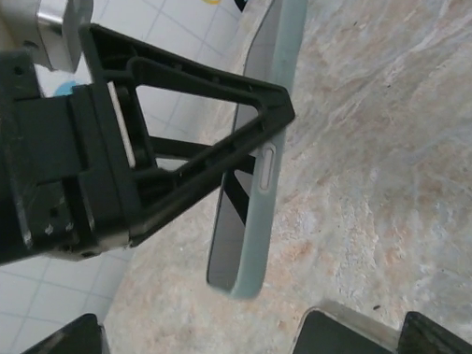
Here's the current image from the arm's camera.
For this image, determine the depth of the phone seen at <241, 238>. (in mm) about 145 millimeters
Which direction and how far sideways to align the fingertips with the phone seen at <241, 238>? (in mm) left by 4 millimeters
